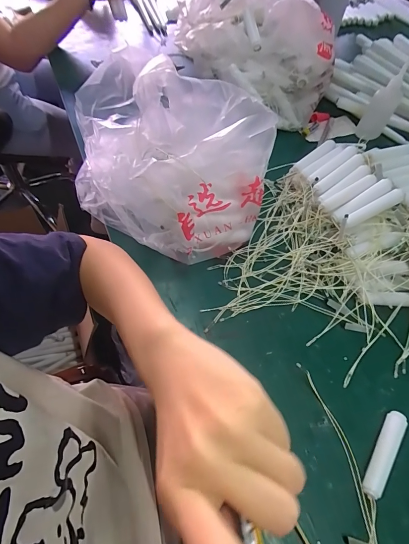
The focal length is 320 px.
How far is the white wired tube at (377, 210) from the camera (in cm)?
43.4
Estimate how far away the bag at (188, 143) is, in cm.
44.2
